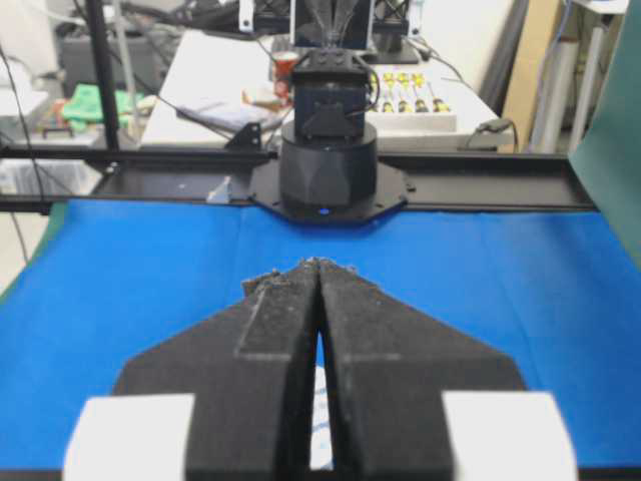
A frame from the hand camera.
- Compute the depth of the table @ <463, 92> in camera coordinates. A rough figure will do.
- 1.31 m.
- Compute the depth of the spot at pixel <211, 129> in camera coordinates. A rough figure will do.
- 1.09 m.
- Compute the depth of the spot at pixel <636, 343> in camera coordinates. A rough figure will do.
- 0.58 m.
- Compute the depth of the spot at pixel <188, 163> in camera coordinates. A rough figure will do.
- 0.92 m.
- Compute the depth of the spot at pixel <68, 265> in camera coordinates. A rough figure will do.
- 0.69 m.
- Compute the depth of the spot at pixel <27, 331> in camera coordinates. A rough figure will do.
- 0.59 m.
